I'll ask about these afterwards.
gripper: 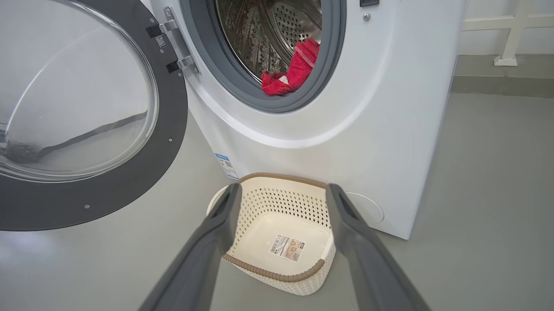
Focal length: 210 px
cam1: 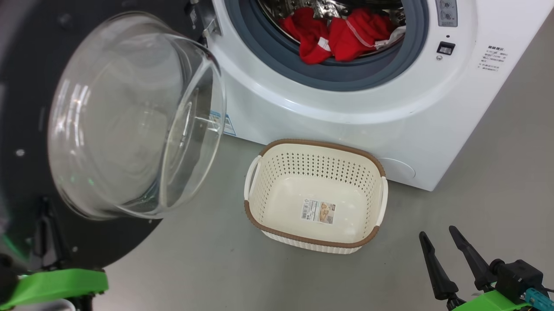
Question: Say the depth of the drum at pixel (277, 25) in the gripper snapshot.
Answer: 595 millimetres

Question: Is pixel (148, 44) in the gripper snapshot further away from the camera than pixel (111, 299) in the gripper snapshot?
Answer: no

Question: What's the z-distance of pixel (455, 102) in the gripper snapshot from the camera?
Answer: 761 millimetres

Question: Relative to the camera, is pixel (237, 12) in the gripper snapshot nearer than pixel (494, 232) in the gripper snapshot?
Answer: no

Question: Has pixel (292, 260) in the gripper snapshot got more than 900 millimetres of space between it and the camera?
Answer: no

